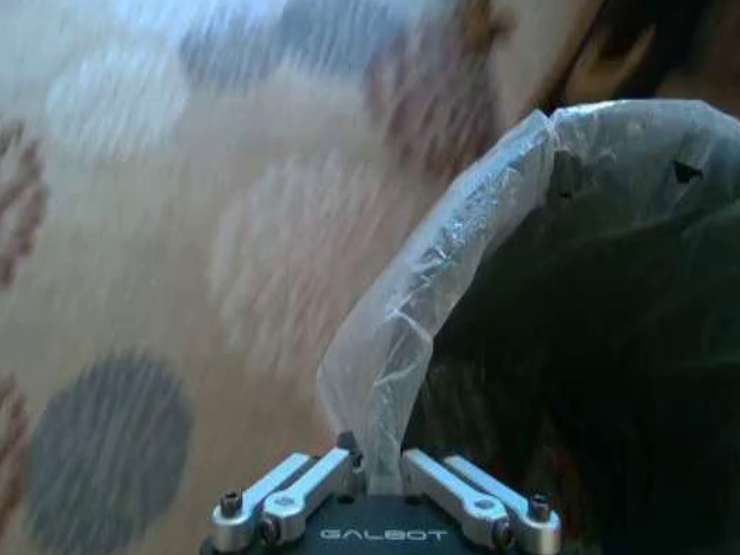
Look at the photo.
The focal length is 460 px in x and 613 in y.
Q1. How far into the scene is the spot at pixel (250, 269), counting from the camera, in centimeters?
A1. I'd estimate 66.3 centimeters.

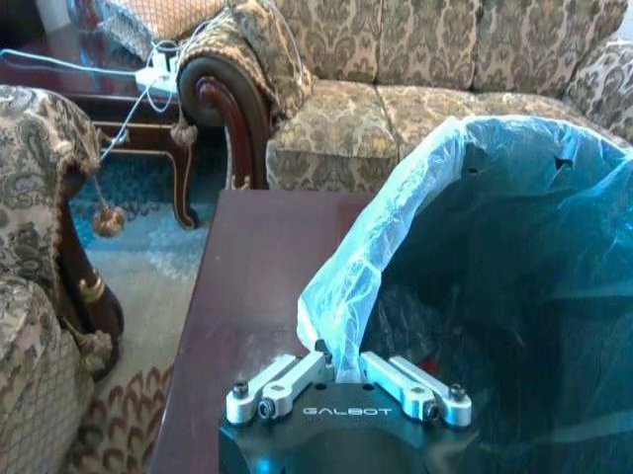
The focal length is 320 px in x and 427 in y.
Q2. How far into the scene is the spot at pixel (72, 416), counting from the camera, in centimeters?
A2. I'd estimate 90.2 centimeters.

